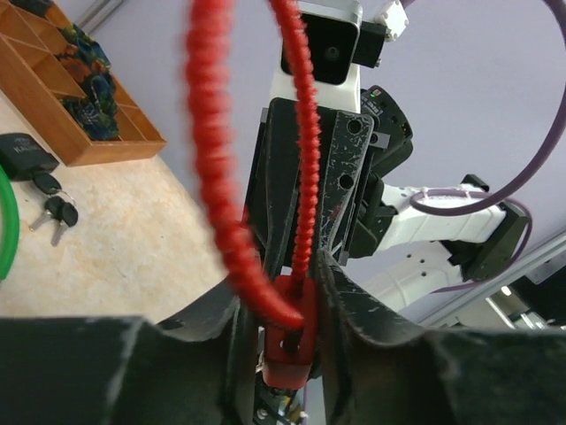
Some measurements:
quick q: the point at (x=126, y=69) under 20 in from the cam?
No.
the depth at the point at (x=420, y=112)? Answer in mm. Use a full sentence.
Looking through the camera, the point at (x=420, y=112) is about 746 mm away.
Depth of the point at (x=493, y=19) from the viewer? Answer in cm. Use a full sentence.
From the viewpoint of this photo, the point at (x=493, y=19) is 70.6 cm away.
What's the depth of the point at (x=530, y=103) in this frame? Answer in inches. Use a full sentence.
The estimated depth of the point at (x=530, y=103) from the camera is 28.6 in.
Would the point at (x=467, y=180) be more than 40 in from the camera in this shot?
No.
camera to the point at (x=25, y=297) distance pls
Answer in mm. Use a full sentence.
Looking through the camera, the point at (x=25, y=297) is about 305 mm away.
